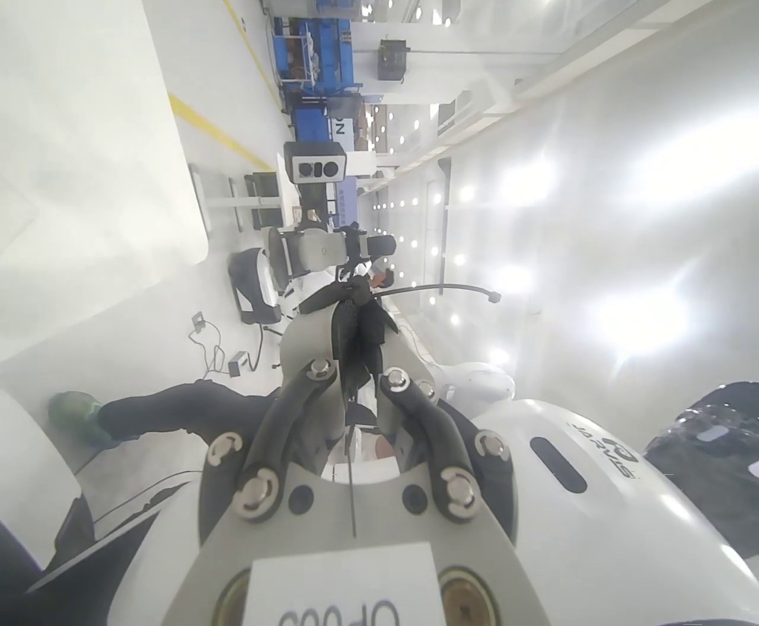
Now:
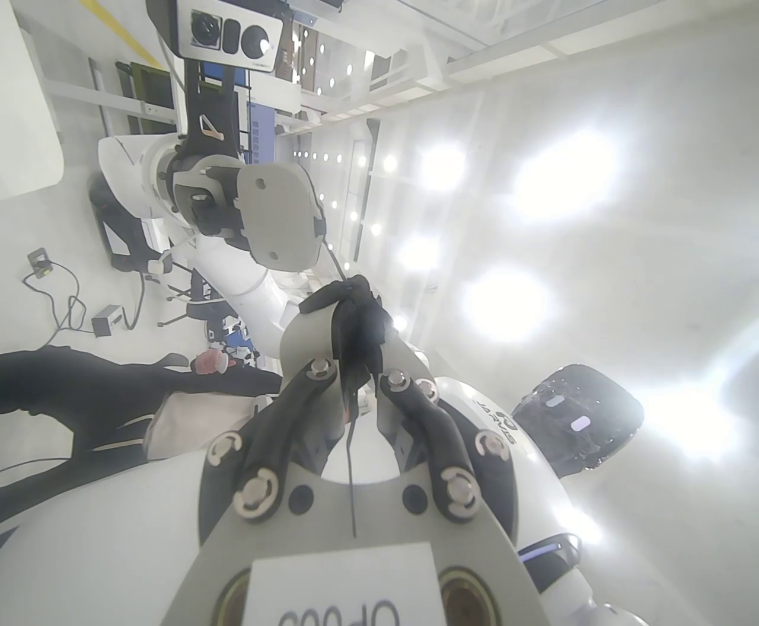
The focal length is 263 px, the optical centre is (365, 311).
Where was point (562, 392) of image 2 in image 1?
[724, 422]
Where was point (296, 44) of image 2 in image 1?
[369, 120]
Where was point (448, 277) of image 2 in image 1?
[554, 298]
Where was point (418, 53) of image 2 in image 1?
[482, 87]
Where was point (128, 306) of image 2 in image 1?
[251, 352]
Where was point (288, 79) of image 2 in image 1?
[365, 149]
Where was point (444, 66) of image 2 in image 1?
[512, 89]
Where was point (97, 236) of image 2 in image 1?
[232, 299]
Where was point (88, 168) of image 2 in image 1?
[227, 251]
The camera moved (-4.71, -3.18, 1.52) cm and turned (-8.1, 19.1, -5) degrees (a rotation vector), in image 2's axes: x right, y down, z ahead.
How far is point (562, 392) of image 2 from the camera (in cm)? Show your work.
In image 1: (724, 422)
Lens distortion: small
Corrected for the turn = (724, 422) rotated by (8.1, -19.1, 5) degrees = (533, 375)
Disparity in x = 533 - 562 = -29 px
Pixels from centre = 533 - 365 = 168 px
Depth = (focal length × move right - pixels from centre × move ahead) / disparity = (263 × (-4.71) - 168 × 1.52) / (-29) = (-1238.73 - 255.36) / (-29) = -1494.09 / (-29) = 51.5 cm
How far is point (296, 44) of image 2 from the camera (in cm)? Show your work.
In image 1: (369, 120)
Lens distortion: small
Corrected for the turn = (369, 120) rotated by (8.1, -19.1, 5) degrees = (295, 43)
Disparity in x = 295 - 296 = -1 px, too small to triangulate
Depth by eye ≈ 499.1 cm
